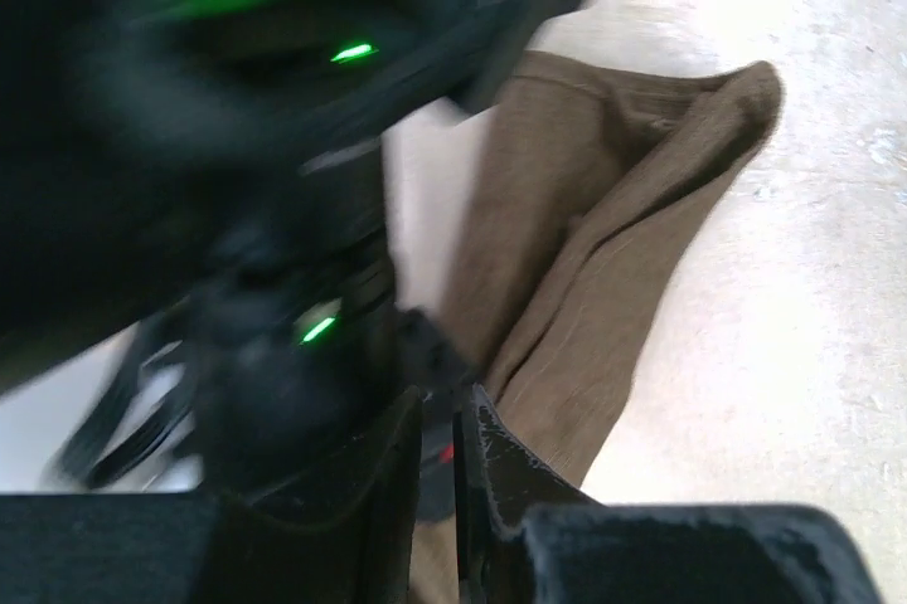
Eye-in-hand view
Input: What's the left-right separation from the fingertips to the brown napkin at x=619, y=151? Use a full sentence.
Output: The left-right offset of the brown napkin with respect to the end effector is 68 mm right.
Input: Determine the axial distance between the fingertips and the brown napkin. Use a full sentence.
Output: Projected onto the approach axis, the distance from the fingertips to the brown napkin comes to 115 mm.
